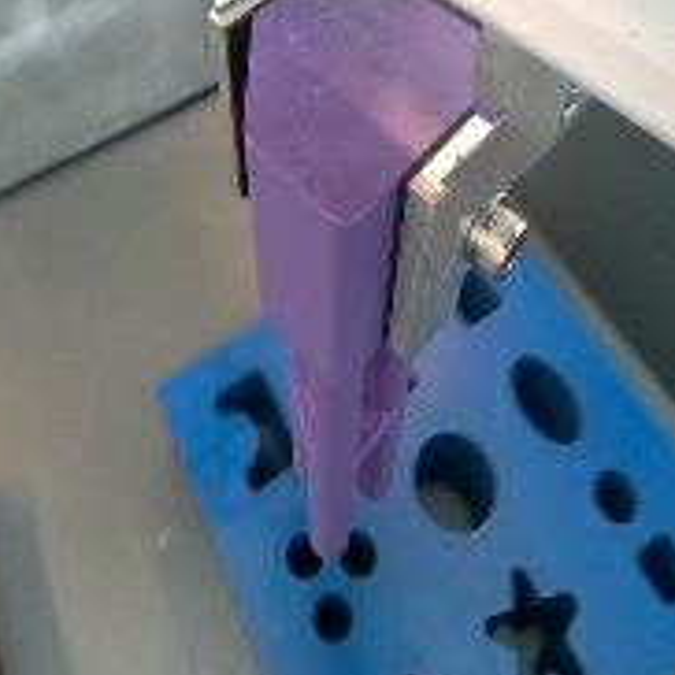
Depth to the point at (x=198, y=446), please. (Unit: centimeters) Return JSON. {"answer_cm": 30.9}
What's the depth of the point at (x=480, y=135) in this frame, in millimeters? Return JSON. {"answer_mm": 108}
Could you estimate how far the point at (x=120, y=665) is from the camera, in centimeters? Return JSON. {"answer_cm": 30.7}
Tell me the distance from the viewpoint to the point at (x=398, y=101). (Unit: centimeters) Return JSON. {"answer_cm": 11.8}
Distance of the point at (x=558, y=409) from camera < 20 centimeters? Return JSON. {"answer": false}
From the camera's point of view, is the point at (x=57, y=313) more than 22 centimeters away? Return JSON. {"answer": true}
